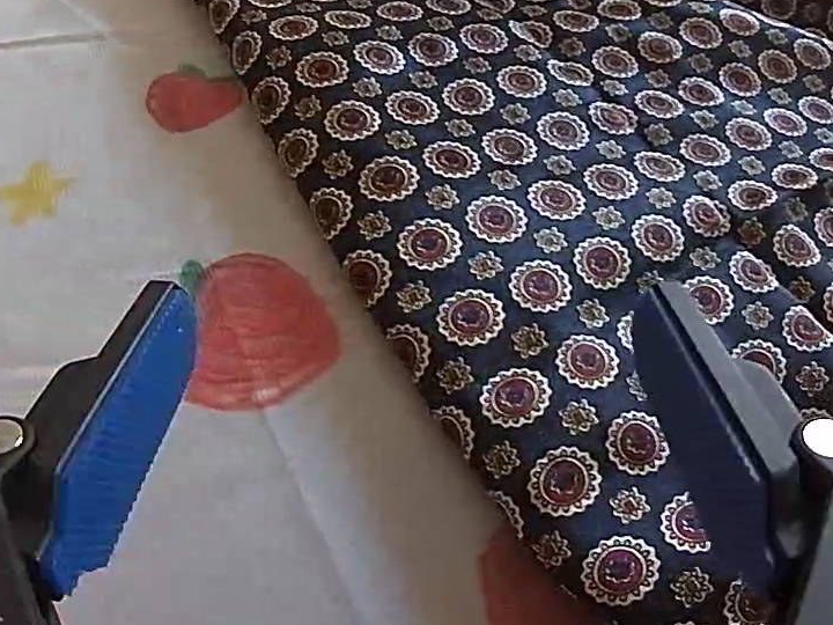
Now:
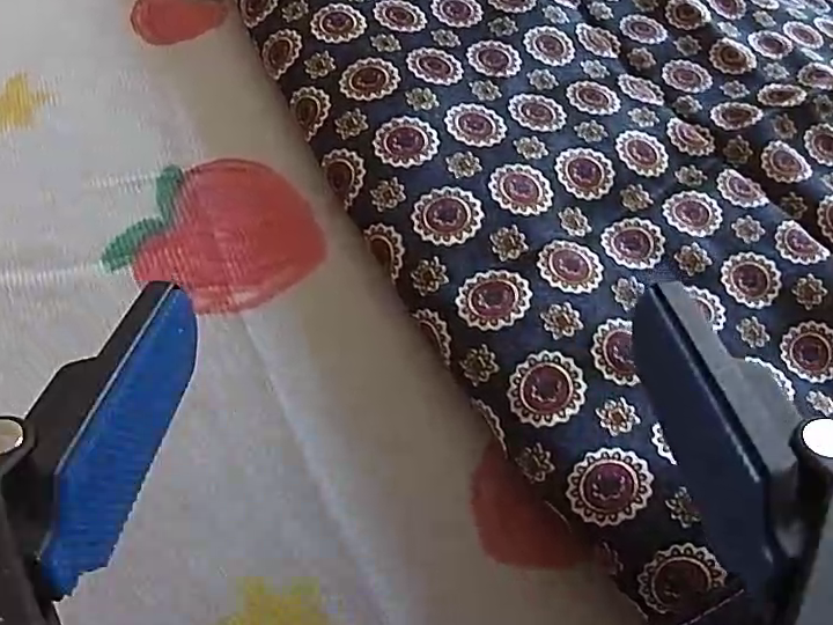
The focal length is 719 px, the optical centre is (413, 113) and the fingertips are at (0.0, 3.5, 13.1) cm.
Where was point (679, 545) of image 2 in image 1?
[681, 623]
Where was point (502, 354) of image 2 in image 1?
[523, 449]
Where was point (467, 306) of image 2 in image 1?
[491, 404]
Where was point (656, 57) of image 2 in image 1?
[673, 132]
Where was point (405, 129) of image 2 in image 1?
[427, 230]
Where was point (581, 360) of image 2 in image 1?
[596, 453]
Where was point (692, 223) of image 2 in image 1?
[704, 310]
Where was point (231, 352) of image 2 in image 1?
[254, 443]
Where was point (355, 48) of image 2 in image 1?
[371, 145]
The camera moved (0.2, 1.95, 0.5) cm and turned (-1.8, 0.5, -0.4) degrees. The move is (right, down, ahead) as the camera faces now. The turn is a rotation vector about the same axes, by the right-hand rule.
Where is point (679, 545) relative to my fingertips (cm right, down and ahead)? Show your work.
Same point in image 1: (681, 623)
Lens distortion: too large to triangulate
Depth by eye ≈ 10.6 cm
Right of the camera ≈ 4.8 cm
Down from the camera ≈ 7.8 cm
Offset = (right, down, depth) - fingertips = (4.8, 7.8, 10.6) - (0.0, 3.5, 13.1) = (4.8, 4.3, -2.5) cm
Between the fingers? no
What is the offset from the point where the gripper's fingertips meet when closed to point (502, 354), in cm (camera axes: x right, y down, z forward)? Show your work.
Same point in image 1: (523, 449)
Lens distortion: too large to triangulate
Depth by eye ≈ 13.8 cm
Right of the camera ≈ 1.8 cm
Down from the camera ≈ 4.8 cm
Offset = (right, down, depth) - fingertips = (1.8, 4.8, 13.8) - (0.0, 3.5, 13.1) = (1.8, 1.3, 0.7) cm
Between the fingers? maybe
